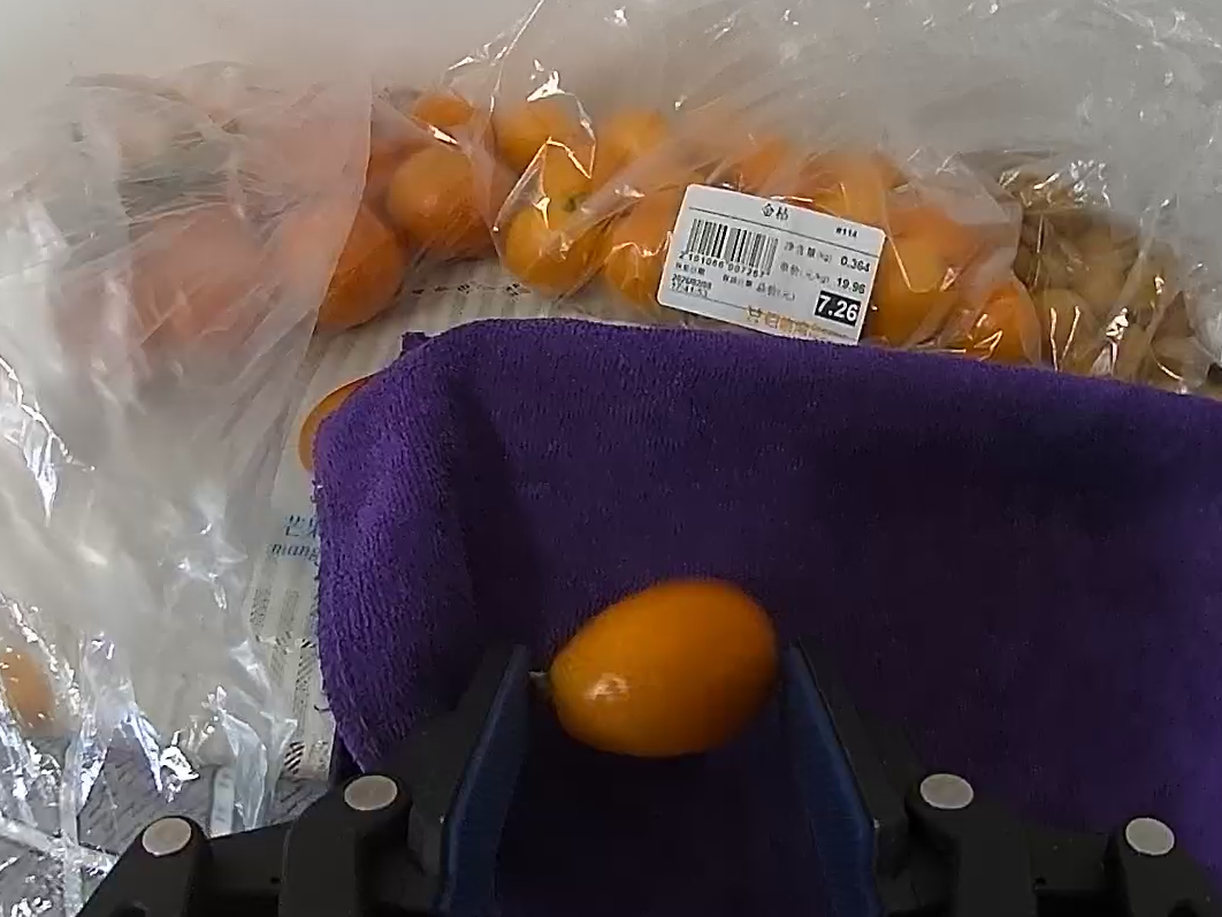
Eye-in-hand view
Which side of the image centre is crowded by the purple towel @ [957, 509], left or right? right
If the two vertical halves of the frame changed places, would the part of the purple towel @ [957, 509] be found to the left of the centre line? yes
